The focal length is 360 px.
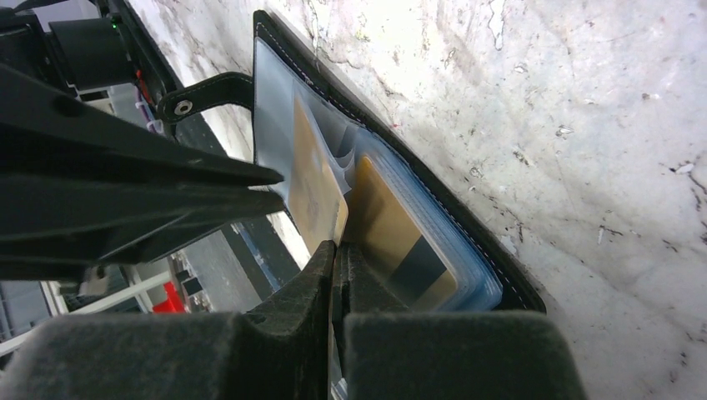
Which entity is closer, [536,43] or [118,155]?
[536,43]

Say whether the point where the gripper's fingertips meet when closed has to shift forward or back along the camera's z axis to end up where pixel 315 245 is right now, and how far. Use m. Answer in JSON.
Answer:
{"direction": "forward", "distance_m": 0.024}

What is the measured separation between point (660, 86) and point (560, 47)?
0.064ft

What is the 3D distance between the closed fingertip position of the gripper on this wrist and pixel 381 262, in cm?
2.3

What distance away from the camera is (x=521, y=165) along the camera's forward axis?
0.300 ft

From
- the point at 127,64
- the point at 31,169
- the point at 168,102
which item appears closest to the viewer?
the point at 31,169

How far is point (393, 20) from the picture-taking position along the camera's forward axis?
4.15 inches

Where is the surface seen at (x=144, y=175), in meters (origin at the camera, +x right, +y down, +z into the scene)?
(-0.084, -0.011, 0.142)

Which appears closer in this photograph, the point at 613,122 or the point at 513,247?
the point at 613,122

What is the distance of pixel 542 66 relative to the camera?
7.9 centimetres

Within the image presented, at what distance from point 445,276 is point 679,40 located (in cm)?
7.4

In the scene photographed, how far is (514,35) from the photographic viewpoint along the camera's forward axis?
0.081 m

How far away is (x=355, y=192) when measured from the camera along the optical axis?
0.452 ft

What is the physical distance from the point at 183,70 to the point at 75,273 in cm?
18.6

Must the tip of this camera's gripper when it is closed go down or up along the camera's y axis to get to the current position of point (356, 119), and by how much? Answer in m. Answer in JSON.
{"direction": "up", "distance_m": 0.048}

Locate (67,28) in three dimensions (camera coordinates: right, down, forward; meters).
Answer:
(-0.260, -0.157, 0.322)

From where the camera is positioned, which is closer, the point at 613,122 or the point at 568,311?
the point at 613,122

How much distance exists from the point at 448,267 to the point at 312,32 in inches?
3.94

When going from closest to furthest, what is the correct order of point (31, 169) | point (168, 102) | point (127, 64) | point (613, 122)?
point (613, 122) → point (31, 169) → point (168, 102) → point (127, 64)

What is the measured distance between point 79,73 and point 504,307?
16.09 inches

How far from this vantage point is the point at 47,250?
13.1 cm

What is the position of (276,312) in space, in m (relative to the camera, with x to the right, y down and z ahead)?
(-0.017, 0.023, 0.075)

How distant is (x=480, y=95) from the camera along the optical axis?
3.65 inches

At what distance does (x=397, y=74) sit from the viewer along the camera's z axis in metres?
0.112

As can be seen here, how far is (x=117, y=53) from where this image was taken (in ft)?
1.132

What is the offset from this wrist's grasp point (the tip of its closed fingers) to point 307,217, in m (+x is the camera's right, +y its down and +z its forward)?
(-0.017, -0.011, 0.024)

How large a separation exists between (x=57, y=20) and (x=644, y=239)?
18.03 inches
